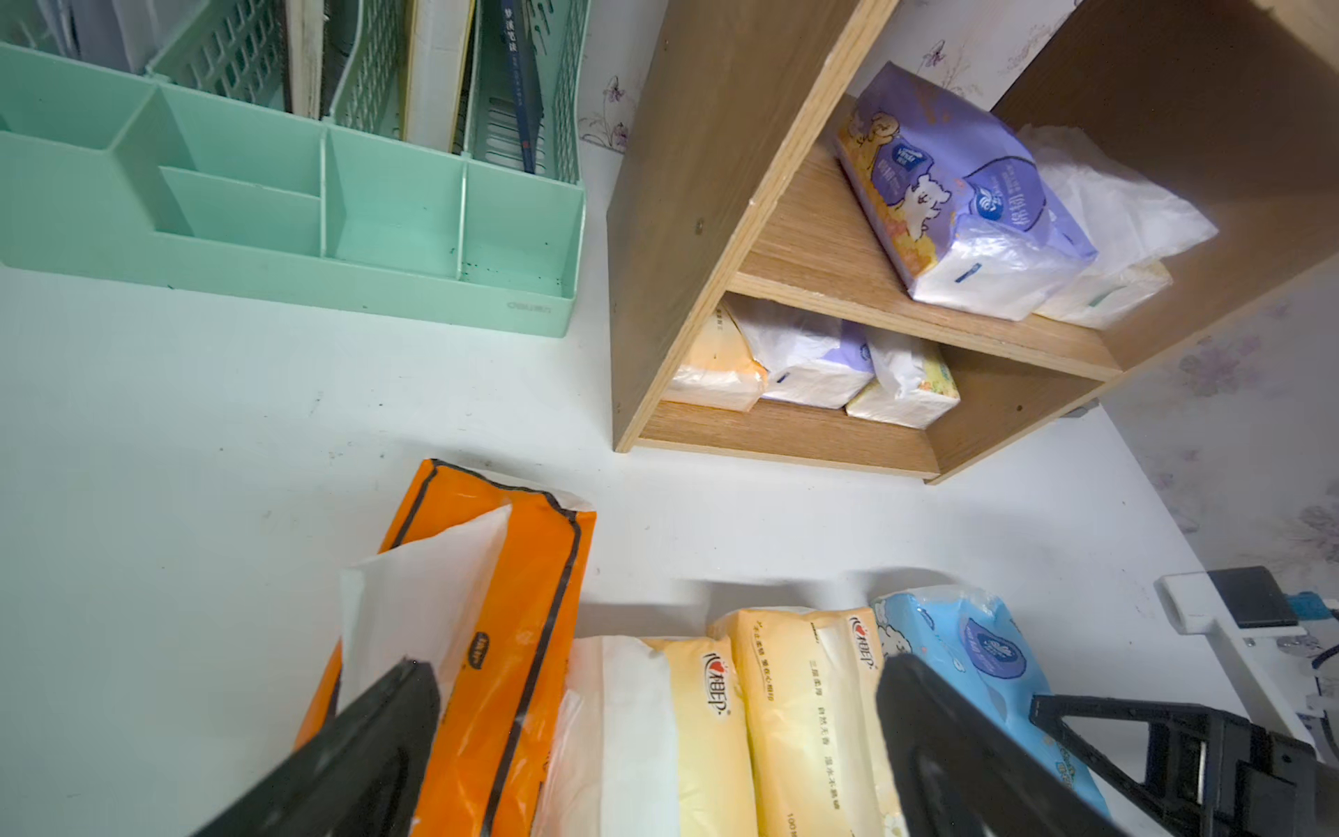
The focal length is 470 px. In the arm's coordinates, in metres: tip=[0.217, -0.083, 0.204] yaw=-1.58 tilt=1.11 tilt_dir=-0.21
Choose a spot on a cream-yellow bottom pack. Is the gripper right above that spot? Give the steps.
Cream-yellow bottom pack: at (648, 762)
Going straight down, the gripper lands at: (550, 719)
Offset right in the picture ≈ 0.046 m
Offset up in the picture ≈ -0.015 m
Picture right, in the arm's axes = (cos(yaw), sin(yaw)) = (cos(-1.58), sin(-1.58)) = (-0.009, -1.000)
Picture up, in the arm's axes = (-sin(yaw), cos(yaw)) = (1.000, -0.009)
Move = offset right * picture right + offset up * picture up = 0.046 * (-0.009, -1.000) + (-0.015) * (1.000, -0.009) = (-0.015, -0.046) m
Target = tip + move = (0.217, -0.083) + (-0.015, -0.046) = (0.202, -0.129) m
Distance to move = sqrt((-0.015)^2 + (-0.046)^2) = 0.048 m
Lined up (within 0.02 m)? 0.048 >= 0.02, so no
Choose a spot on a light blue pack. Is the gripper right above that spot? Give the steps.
Light blue pack: at (950, 623)
Going straight down, the gripper lands at: (550, 719)
Offset right in the picture ≈ 0.271 m
Offset up in the picture ≈ 0.059 m
Picture right, in the arm's axes = (cos(yaw), sin(yaw)) = (cos(-1.58), sin(-1.58)) = (-0.009, -1.000)
Picture up, in the arm's axes = (-sin(yaw), cos(yaw)) = (1.000, -0.009)
Move = offset right * picture right + offset up * picture up = 0.271 * (-0.009, -1.000) + 0.059 * (1.000, -0.009) = (0.057, -0.272) m
Target = tip + move = (0.217, -0.083) + (0.057, -0.272) = (0.274, -0.355) m
Distance to move = sqrt(0.057^2 + (-0.272)^2) = 0.278 m
Lined up (within 0.02 m)? 0.278 >= 0.02, so no
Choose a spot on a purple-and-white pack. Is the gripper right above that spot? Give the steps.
Purple-and-white pack: at (983, 239)
Going straight down, the gripper lands at: (550, 719)
Offset right in the picture ≈ 0.170 m
Offset up in the picture ≈ 0.193 m
Picture right, in the arm's axes = (cos(yaw), sin(yaw)) = (cos(-1.58), sin(-1.58)) = (-0.009, -1.000)
Picture up, in the arm's axes = (-sin(yaw), cos(yaw)) = (1.000, -0.009)
Move = offset right * picture right + offset up * picture up = 0.170 * (-0.009, -1.000) + 0.193 * (1.000, -0.009) = (0.191, -0.172) m
Target = tip + move = (0.217, -0.083) + (0.191, -0.172) = (0.408, -0.255) m
Distance to move = sqrt(0.191^2 + (-0.172)^2) = 0.257 m
Lined up (within 0.02 m)? 0.257 >= 0.02, so no
